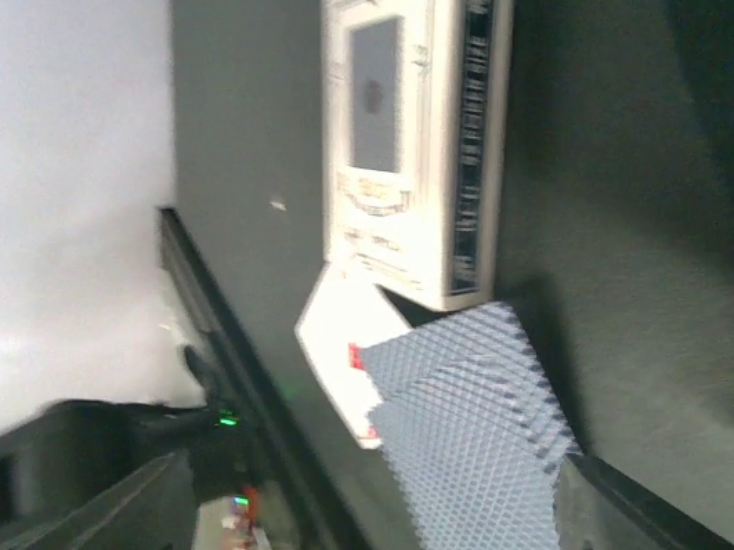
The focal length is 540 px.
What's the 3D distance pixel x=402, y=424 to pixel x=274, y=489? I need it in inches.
6.6
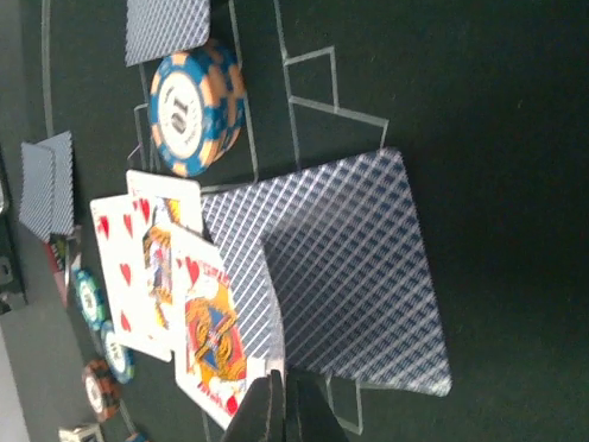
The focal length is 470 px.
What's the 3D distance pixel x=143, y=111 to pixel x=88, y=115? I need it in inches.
2.5
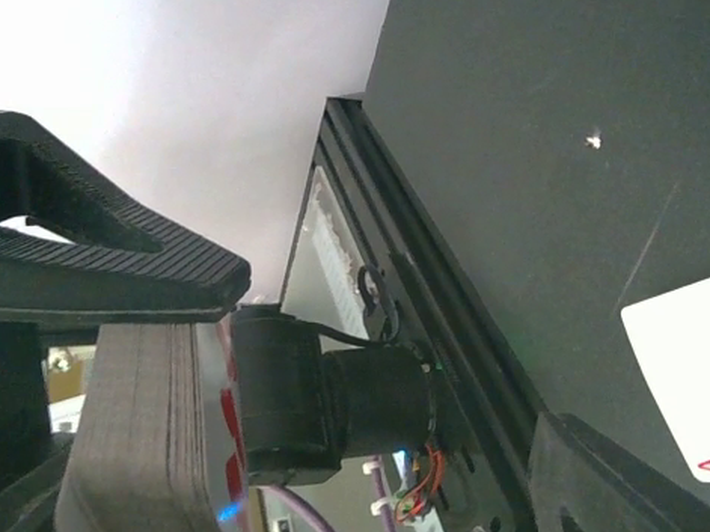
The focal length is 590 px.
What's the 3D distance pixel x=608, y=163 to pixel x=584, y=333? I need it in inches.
2.8
